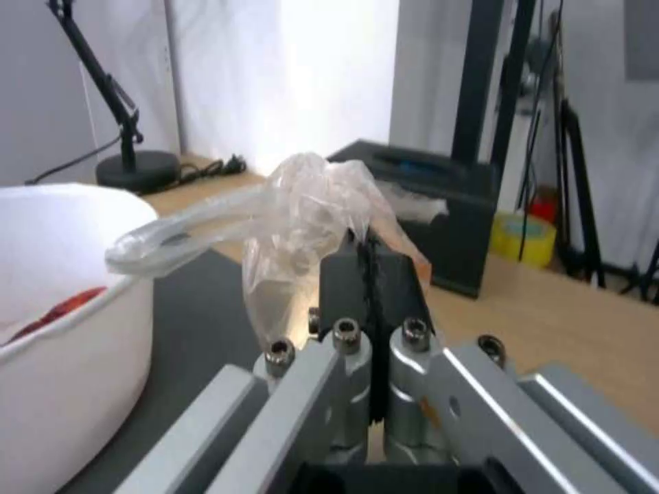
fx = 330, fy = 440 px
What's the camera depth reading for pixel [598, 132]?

209.5 cm

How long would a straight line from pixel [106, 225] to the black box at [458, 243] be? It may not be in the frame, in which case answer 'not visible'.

35.1 cm

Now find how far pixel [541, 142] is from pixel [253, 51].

213.4 cm

